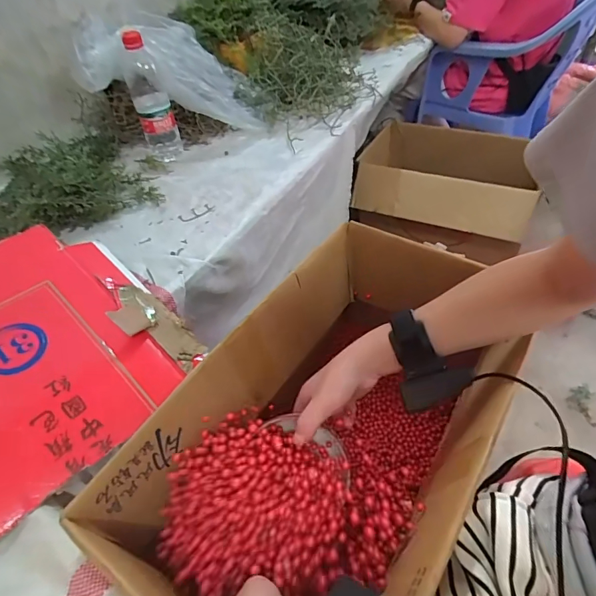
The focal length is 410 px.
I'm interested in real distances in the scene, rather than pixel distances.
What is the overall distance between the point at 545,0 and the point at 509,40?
0.105m

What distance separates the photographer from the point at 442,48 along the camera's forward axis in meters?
1.157

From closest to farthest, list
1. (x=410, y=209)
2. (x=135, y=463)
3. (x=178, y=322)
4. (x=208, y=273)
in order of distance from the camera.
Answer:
(x=135, y=463), (x=178, y=322), (x=208, y=273), (x=410, y=209)

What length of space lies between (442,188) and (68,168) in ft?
2.919

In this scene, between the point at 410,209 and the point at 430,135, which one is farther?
the point at 430,135

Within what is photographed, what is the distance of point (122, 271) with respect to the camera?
54.8cm

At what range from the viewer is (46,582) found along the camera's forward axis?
34.5 cm

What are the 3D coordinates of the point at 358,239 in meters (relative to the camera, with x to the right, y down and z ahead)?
(0.082, -0.080, 0.559)

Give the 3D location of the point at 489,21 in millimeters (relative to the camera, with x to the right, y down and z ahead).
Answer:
(498, -720, 1074)

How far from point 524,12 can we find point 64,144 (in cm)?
114.9

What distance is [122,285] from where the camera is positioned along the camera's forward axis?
527mm

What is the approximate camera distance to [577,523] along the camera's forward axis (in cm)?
30.6

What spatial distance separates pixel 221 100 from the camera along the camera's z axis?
794 mm

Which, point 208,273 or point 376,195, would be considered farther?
point 376,195

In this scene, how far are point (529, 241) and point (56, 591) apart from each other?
1.163 meters

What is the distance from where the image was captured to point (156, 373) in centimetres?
47.0

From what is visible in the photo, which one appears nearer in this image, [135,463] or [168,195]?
[135,463]

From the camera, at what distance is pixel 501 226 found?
1083 mm

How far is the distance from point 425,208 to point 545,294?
83.9 cm

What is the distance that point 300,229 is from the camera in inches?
37.71

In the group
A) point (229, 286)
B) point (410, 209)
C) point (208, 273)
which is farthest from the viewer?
point (410, 209)

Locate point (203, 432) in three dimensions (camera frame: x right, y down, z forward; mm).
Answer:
(-96, 137, 421)

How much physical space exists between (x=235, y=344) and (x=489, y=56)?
114.0 cm
